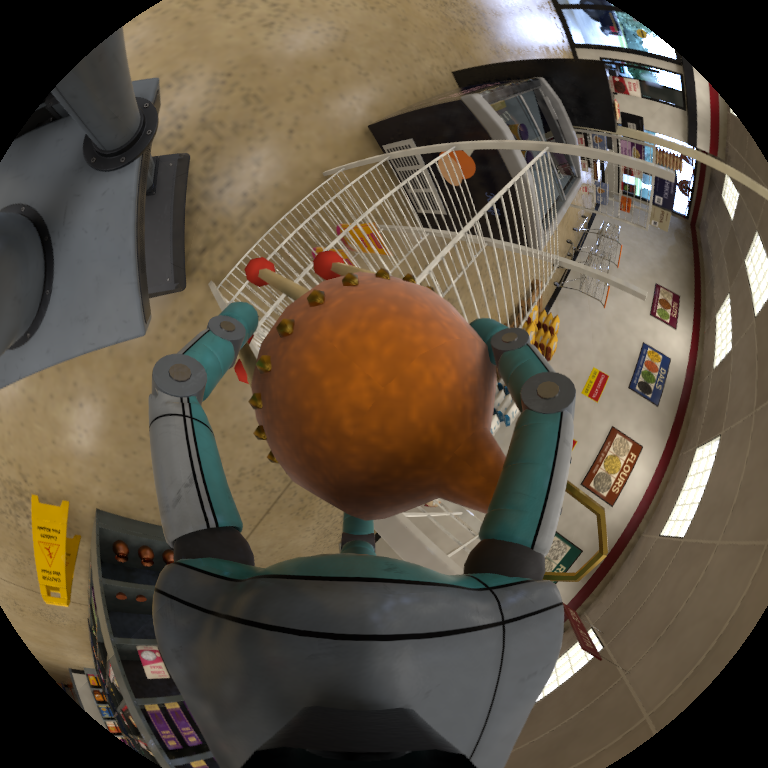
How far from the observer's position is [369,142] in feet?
3.32

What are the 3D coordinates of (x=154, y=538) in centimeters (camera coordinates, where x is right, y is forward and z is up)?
(-149.4, 106.9, -100.6)

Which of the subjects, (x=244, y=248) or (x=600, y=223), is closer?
(x=244, y=248)

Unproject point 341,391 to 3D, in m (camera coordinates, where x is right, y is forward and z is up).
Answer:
(-0.012, 0.075, -0.002)

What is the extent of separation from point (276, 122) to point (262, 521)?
263.9 centimetres

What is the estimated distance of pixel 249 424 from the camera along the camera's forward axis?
142.2 cm

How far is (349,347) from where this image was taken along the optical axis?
0.08 metres

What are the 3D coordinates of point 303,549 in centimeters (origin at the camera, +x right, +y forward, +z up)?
(-90.6, 251.6, -186.2)

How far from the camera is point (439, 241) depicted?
1.70 metres

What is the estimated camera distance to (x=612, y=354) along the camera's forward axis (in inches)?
119.59

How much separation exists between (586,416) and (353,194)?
3.75m

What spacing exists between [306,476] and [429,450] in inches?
1.70

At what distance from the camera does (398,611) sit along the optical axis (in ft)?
0.07

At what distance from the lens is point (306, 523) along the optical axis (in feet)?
7.53

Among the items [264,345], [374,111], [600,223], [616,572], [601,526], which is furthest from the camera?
[600,223]

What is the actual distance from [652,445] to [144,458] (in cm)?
513.9

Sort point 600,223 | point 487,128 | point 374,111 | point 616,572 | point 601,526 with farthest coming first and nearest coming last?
point 600,223, point 616,572, point 374,111, point 487,128, point 601,526

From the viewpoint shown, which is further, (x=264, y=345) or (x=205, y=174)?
(x=205, y=174)

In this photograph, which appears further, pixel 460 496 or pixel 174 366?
pixel 460 496

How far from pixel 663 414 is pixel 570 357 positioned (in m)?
1.78

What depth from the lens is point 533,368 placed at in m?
0.08

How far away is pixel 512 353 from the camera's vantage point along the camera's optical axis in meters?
0.09
